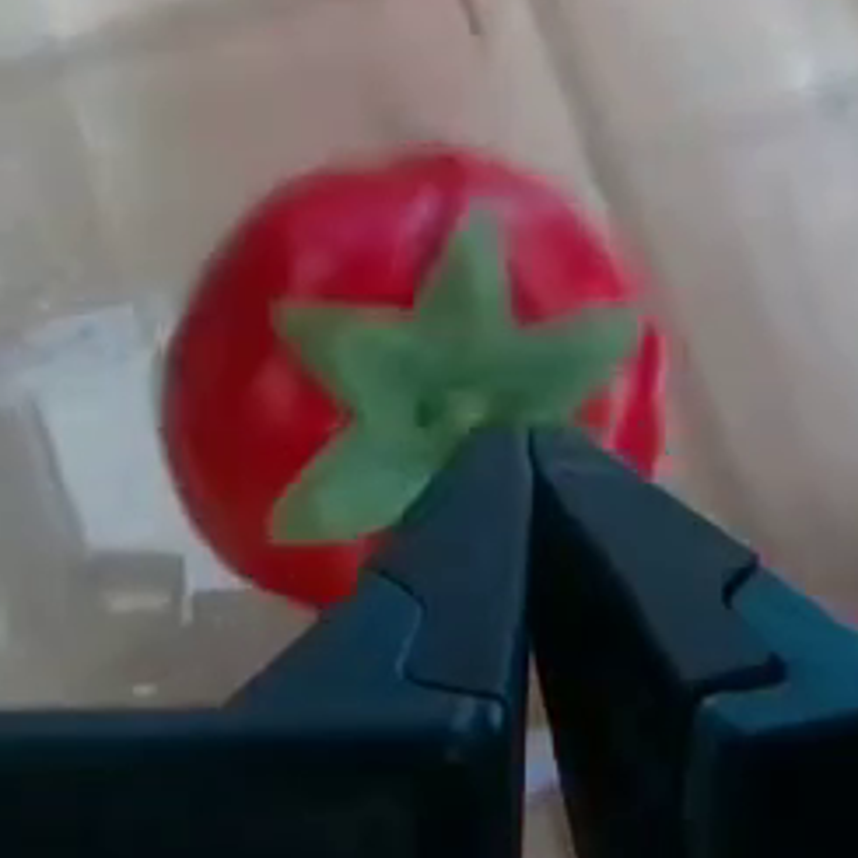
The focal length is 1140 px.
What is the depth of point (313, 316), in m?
0.138
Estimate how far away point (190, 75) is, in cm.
20.8
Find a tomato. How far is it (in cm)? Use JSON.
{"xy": [407, 313], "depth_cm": 13.9}
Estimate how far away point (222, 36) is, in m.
0.210
